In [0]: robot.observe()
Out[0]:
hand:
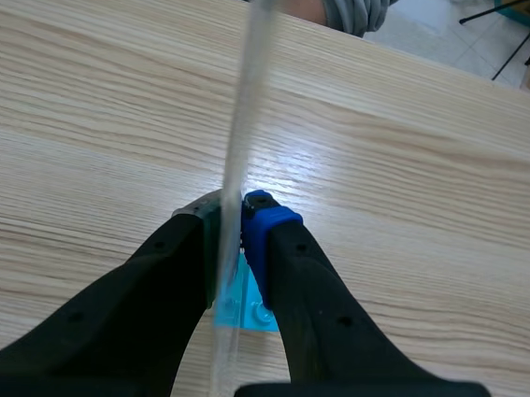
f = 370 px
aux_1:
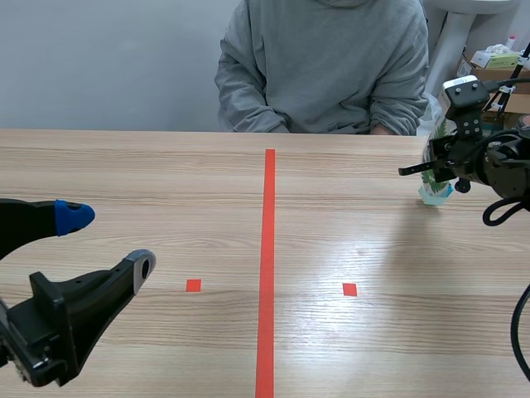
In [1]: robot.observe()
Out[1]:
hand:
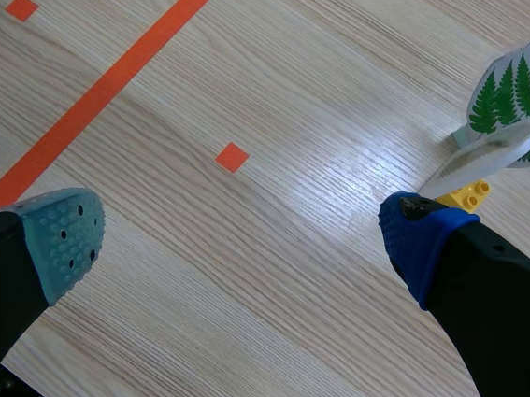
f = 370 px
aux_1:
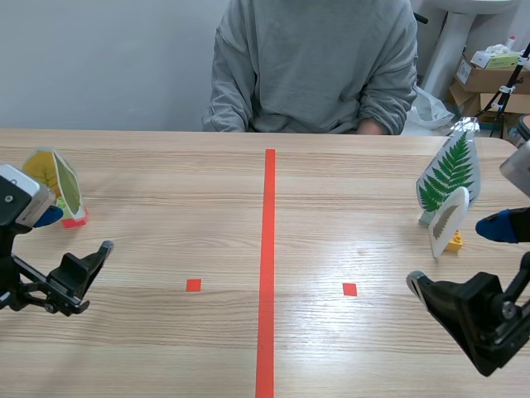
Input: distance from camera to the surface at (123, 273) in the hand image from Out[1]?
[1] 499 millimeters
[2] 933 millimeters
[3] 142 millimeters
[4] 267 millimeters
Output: 4
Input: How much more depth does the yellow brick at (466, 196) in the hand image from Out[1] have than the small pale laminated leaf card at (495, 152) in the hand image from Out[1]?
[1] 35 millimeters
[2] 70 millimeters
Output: 2
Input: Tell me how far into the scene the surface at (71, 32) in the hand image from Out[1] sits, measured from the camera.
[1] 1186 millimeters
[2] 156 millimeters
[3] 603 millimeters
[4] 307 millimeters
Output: 4
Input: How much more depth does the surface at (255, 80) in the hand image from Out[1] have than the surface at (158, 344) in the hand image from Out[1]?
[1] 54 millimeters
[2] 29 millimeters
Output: 1
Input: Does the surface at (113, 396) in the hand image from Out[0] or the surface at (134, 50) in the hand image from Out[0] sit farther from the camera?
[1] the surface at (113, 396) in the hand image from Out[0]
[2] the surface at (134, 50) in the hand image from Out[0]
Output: 2
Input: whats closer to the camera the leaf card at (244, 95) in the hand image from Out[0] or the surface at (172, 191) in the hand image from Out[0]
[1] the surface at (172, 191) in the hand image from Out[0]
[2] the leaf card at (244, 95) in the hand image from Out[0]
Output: 1
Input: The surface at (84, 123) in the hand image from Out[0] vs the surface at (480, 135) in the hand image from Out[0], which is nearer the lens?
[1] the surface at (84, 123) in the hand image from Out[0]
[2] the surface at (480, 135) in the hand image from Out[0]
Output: 1
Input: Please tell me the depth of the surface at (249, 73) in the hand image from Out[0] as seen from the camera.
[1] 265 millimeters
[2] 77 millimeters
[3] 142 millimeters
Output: 1
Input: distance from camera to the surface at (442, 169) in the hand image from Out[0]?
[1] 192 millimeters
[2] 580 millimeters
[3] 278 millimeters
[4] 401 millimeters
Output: 3
